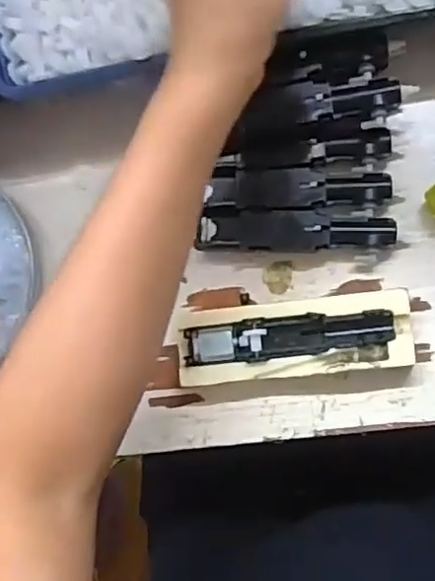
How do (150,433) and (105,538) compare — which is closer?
(150,433)

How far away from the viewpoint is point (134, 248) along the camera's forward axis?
279 millimetres

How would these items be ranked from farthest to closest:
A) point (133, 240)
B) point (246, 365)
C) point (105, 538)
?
point (105, 538), point (246, 365), point (133, 240)

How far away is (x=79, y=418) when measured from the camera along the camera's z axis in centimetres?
28.1

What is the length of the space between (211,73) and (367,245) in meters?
0.149

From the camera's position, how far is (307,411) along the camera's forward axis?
1.228 feet

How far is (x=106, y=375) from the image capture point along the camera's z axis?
0.287 m

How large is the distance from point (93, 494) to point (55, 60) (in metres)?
0.237

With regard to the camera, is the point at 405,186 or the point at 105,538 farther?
the point at 105,538

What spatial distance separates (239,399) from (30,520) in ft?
0.502

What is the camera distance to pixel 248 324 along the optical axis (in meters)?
0.364

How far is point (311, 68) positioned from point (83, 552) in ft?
0.929

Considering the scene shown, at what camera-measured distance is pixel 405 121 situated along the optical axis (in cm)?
38.2

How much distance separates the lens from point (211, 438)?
38.5 cm

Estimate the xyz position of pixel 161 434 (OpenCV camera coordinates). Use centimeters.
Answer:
(-3.4, 9.1, 39.0)

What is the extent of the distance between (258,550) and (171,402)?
14.1 centimetres

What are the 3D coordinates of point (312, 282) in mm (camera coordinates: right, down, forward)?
(60, -4, 382)

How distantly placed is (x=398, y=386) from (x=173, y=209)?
180 mm

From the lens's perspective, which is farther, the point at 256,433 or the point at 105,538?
the point at 105,538

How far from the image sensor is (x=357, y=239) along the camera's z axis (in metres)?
0.367

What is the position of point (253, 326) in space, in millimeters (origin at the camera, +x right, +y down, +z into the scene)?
(22, 22, 364)

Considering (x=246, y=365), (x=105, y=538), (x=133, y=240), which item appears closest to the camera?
(x=133, y=240)

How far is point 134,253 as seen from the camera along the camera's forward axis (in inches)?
11.00
